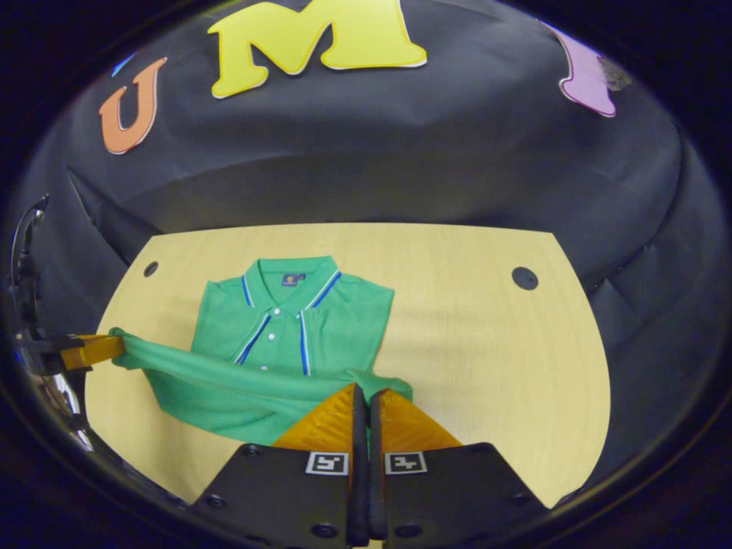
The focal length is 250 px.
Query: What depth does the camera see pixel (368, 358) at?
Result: 11.8 in
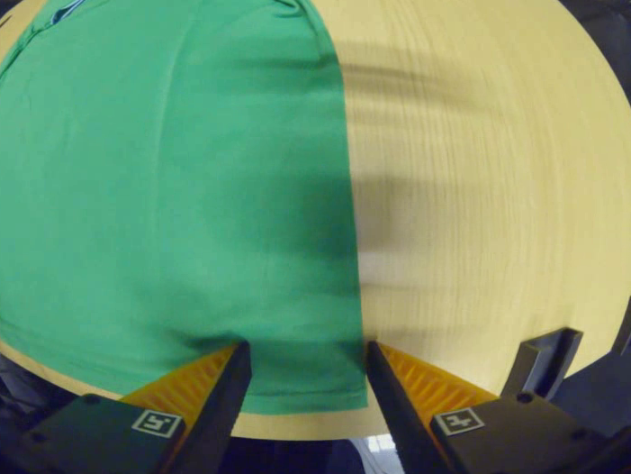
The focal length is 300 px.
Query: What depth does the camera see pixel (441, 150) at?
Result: 5.1 in
